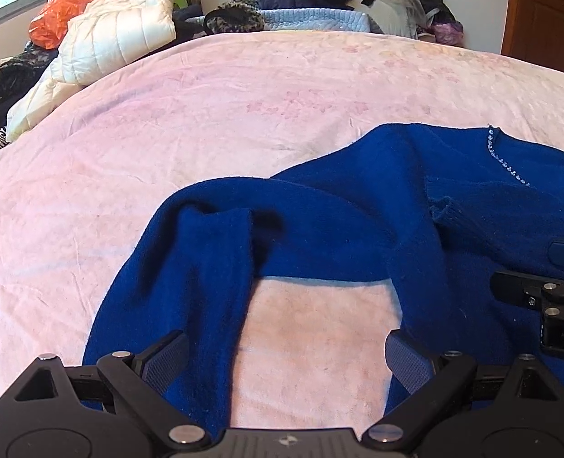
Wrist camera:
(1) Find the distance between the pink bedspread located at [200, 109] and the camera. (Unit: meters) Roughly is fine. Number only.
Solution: 0.39
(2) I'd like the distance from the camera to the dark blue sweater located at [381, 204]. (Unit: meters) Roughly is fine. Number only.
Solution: 0.24
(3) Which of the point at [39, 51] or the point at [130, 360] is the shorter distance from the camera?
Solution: point at [130, 360]
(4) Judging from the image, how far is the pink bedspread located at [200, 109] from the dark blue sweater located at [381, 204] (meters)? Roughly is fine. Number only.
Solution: 0.27
